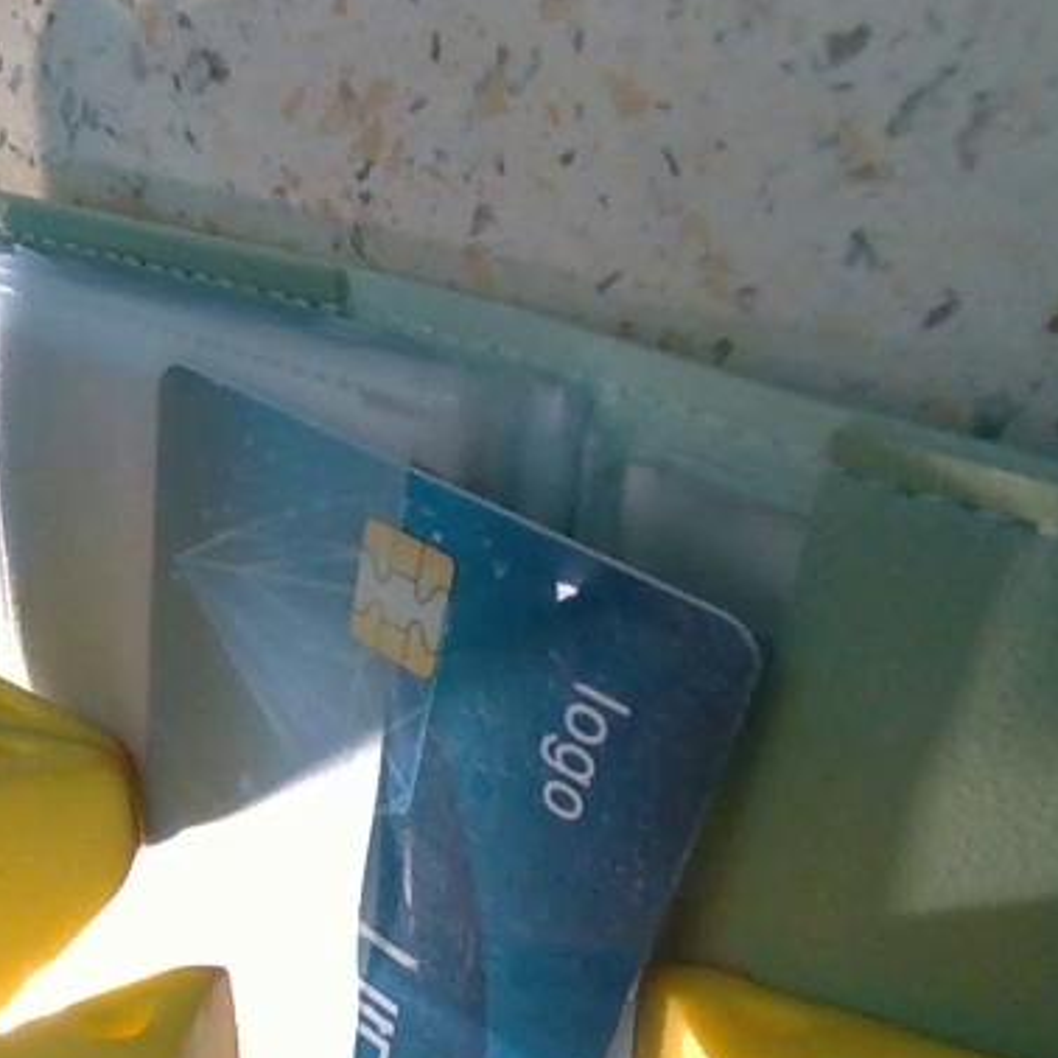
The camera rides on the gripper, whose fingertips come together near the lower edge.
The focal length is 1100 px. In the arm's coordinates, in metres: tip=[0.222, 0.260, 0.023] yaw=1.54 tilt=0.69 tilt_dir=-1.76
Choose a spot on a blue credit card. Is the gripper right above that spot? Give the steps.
Blue credit card: at (547, 701)
Where the gripper would land: (448, 1007)
Error right in the picture ~ 0.009 m
Error up in the picture ~ 0.031 m
Picture right, in the arm's axes = (cos(yaw), sin(yaw)) = (cos(1.54), sin(1.54)) = (0.031, 1.000)
Picture up, in the arm's axes = (-sin(yaw), cos(yaw)) = (-1.000, 0.031)
Move = error right * picture right + error up * picture up = 0.009 * (0.031, 1.000) + 0.031 * (-1.000, 0.031) = (-0.031, 0.010) m
New position = tip + move = (0.222, 0.260) + (-0.031, 0.010) = (0.191, 0.270) m
Length of the move = sqrt((-0.031)**2 + 0.010**2) = 0.033 m
Lined up (within 0.02 m)? 0.033 >= 0.02, so no
